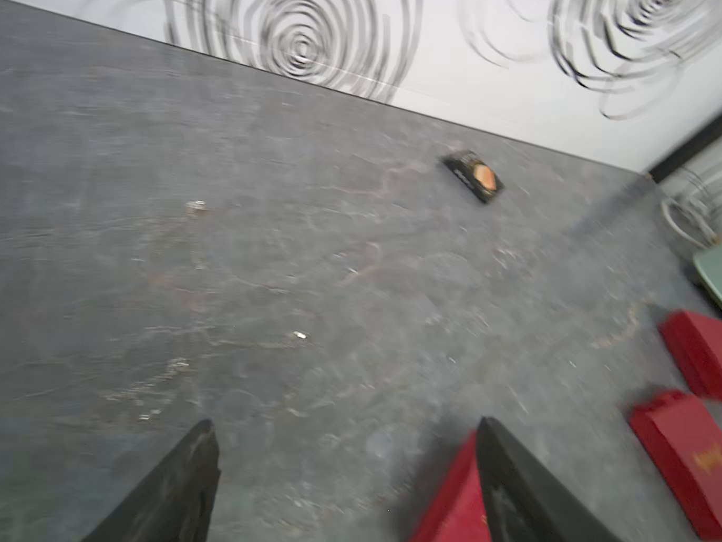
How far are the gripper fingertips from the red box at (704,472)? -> About 38.0 centimeters.
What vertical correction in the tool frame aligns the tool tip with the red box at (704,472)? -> Down 20.9 centimeters.
